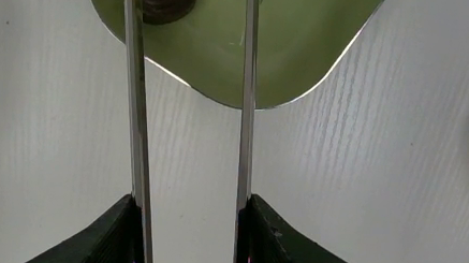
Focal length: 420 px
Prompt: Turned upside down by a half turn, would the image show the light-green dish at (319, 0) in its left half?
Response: yes

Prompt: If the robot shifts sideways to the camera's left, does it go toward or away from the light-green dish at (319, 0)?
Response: away from

